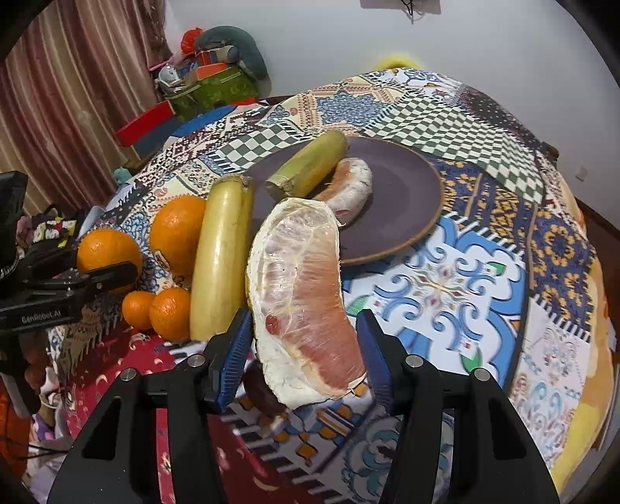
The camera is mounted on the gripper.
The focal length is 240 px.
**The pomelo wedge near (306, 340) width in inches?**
Approx. 1.7in

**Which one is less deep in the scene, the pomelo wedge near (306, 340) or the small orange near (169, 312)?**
The pomelo wedge

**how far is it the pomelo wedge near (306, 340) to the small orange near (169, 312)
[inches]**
Approx. 3.4in

